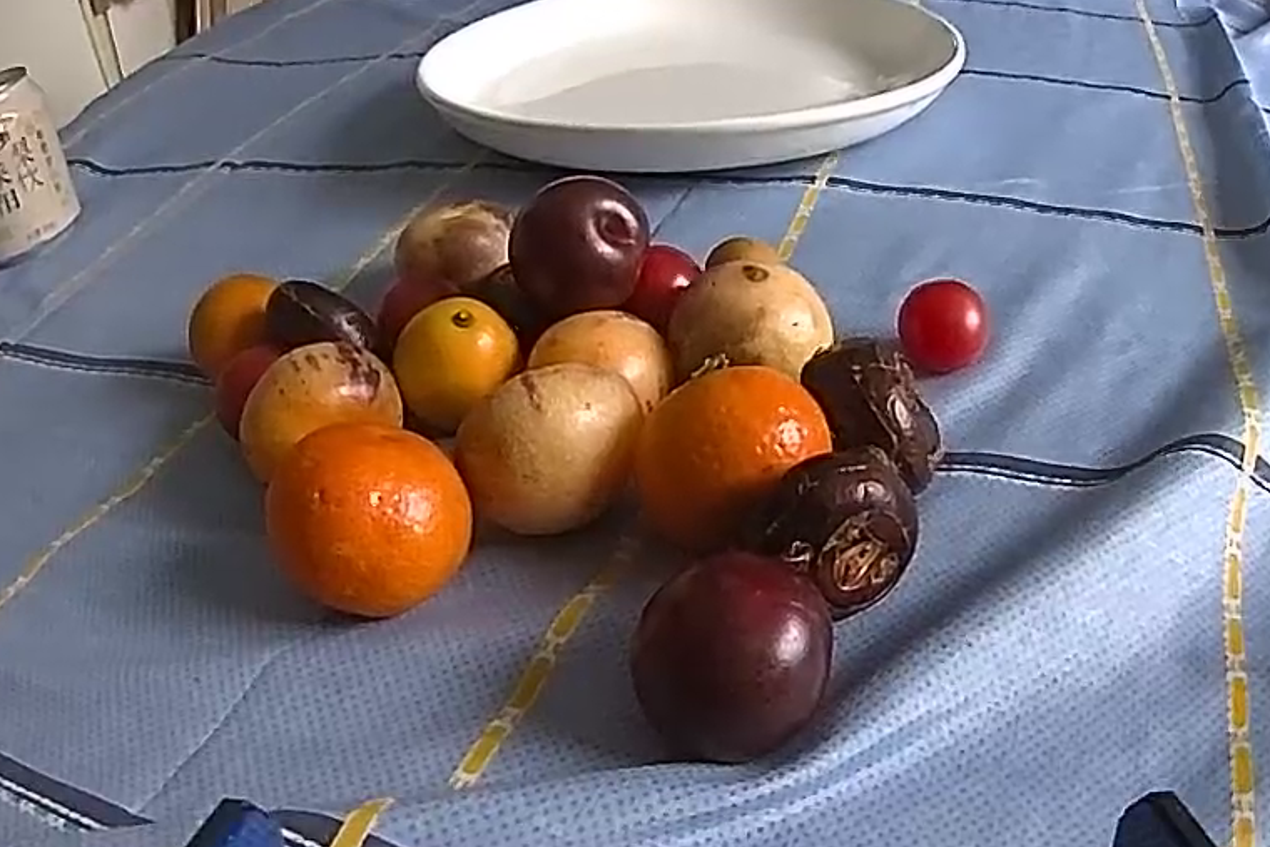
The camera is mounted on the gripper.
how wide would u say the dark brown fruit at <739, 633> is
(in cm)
Roughly 3.8 cm.
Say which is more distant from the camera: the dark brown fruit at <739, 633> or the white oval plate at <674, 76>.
The white oval plate.
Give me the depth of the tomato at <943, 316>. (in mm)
Roughly 288 mm.
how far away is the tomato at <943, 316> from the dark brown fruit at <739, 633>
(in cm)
Roughly 14.4 cm.
